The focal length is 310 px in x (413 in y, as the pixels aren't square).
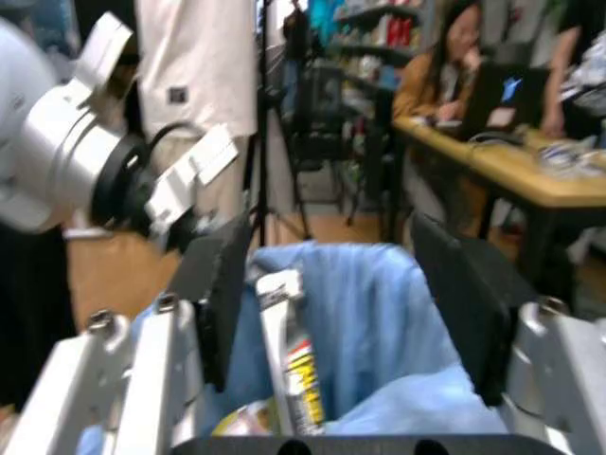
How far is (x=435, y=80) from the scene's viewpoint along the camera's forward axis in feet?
5.288

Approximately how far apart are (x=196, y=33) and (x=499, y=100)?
1.155 meters

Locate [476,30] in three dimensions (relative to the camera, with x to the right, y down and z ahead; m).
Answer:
(0.882, -0.736, 1.484)

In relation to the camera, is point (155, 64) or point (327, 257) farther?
point (155, 64)

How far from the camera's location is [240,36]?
74.7 cm

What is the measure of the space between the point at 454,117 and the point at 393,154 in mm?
338

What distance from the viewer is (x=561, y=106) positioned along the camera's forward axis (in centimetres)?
149.2

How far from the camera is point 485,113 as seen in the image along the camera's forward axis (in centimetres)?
121.8

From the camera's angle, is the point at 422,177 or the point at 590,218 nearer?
the point at 590,218

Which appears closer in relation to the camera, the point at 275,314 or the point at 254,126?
the point at 275,314

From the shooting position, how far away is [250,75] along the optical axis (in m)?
0.794

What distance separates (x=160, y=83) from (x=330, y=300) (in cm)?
68.3

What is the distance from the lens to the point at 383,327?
26.7 cm

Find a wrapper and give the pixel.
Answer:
[301, 373]

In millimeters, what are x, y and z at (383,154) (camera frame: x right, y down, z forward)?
(488, -320, 1741)

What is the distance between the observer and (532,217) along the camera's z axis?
889mm

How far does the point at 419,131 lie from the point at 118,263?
172.9cm

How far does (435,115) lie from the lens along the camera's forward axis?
1.552m
